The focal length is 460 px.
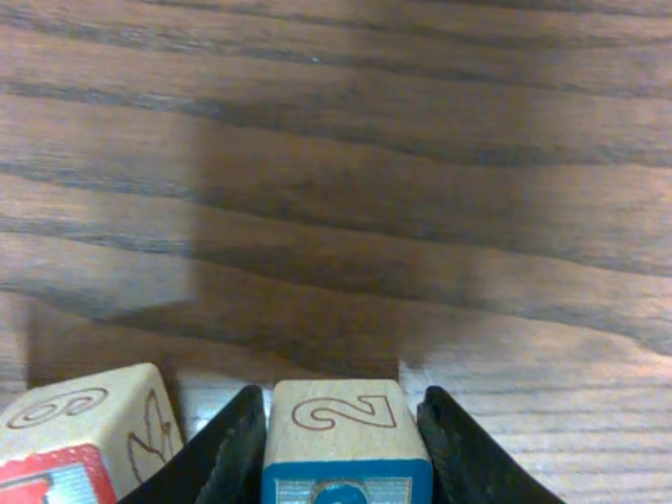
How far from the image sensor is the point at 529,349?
0.108 meters

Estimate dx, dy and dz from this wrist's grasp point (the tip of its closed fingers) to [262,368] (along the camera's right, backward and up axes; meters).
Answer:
(-0.016, -0.009, 0.007)

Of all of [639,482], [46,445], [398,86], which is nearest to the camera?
[46,445]

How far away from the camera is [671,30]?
0.097m

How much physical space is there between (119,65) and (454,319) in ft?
0.293

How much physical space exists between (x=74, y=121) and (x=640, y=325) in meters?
0.135

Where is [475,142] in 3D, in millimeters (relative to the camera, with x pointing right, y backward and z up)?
(30, -98, 24)

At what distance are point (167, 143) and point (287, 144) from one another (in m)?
0.025

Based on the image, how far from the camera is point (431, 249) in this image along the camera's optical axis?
102 mm

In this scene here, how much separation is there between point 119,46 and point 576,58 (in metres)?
0.094

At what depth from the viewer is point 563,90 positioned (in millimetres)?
98

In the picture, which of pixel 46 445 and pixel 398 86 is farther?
pixel 398 86

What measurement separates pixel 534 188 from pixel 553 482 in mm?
76

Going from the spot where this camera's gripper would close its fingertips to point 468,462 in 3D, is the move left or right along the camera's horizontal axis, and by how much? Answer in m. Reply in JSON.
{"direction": "right", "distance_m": 0.019}

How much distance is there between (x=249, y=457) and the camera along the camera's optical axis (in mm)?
78

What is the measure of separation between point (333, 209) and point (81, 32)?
6.0 centimetres

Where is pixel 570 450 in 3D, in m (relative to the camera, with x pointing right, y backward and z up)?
(0.060, -0.114, -0.050)

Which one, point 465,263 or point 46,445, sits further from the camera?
point 465,263

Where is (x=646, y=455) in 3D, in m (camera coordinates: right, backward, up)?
(0.080, -0.116, -0.053)

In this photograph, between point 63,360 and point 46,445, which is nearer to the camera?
point 46,445

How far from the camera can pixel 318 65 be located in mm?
93

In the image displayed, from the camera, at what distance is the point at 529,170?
0.329 feet

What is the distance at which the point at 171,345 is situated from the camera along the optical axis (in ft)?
0.332

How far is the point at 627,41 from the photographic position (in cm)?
9.7

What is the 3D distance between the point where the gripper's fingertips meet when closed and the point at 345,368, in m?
0.013

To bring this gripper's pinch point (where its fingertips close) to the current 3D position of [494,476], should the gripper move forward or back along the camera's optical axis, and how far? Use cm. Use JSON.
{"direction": "back", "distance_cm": 3.6}

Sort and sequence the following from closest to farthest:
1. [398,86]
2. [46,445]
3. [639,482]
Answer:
[46,445] → [398,86] → [639,482]
